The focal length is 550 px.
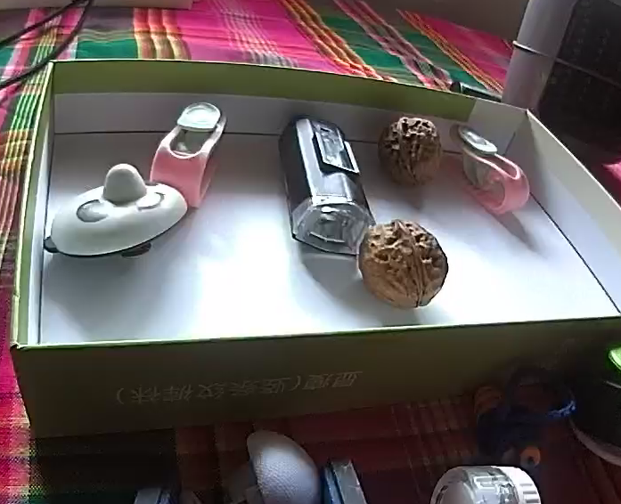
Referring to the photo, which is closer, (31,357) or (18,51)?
(31,357)

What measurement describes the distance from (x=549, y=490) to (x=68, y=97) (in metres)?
0.226

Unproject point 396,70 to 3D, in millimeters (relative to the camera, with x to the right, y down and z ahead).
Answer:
(63, -131, 378)

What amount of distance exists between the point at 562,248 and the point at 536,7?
0.164 meters

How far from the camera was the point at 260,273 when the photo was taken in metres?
0.179

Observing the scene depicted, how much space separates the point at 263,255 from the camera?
186 mm

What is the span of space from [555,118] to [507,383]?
243 millimetres

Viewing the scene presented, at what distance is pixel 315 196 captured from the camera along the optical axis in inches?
7.39

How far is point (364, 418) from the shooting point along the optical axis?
14.7 cm

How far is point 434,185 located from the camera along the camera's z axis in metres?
0.254

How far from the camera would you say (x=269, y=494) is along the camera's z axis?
0.100m

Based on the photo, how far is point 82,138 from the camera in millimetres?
212

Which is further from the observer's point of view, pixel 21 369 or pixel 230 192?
pixel 230 192

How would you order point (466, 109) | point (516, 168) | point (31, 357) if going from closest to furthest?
point (31, 357) → point (516, 168) → point (466, 109)

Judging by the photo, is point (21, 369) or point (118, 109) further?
point (118, 109)

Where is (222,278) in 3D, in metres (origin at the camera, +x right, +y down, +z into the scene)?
(-0.028, 0.008, 0.172)

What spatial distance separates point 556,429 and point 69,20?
0.363 metres

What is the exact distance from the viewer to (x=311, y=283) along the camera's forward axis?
0.596 ft

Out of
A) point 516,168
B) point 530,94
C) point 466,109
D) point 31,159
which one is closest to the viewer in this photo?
point 31,159

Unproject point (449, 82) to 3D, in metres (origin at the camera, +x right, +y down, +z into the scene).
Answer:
(0.107, -0.131, 0.398)

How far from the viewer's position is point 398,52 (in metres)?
0.419

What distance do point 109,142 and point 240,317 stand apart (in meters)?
0.104

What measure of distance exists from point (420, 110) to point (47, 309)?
19.5cm
